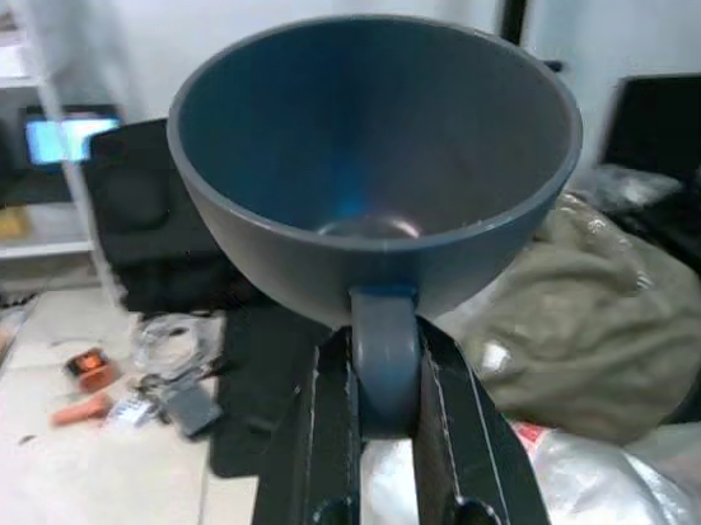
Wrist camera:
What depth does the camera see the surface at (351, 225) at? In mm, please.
Its depth is about 181 mm.

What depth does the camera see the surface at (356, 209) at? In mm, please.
Its depth is about 183 mm.

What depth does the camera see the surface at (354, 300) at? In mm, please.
Its depth is about 94 mm.

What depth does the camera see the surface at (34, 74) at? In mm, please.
Its depth is about 1114 mm.

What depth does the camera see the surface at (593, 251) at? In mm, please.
Its depth is about 963 mm.

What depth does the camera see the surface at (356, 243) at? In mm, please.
Its depth is about 87 mm.

